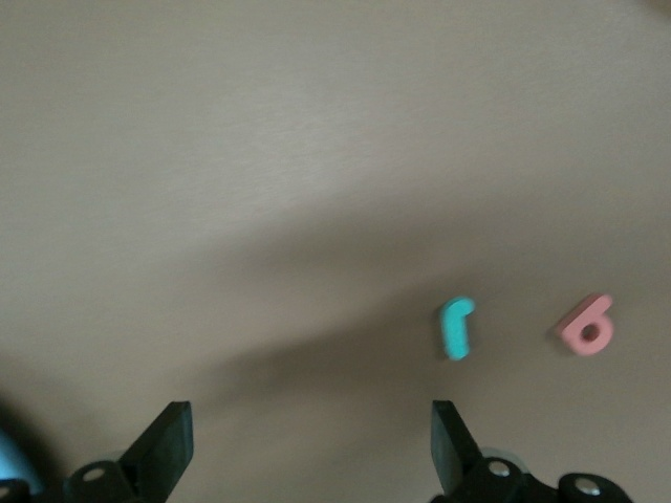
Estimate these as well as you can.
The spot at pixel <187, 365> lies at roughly 0.223 m from the camera.
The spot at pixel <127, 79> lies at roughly 0.201 m from the camera.
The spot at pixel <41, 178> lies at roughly 0.205 m from the camera.
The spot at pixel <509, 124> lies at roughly 0.213 m from the camera.
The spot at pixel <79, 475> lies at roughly 0.103 m from the camera.
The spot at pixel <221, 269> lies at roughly 0.216 m from the camera.
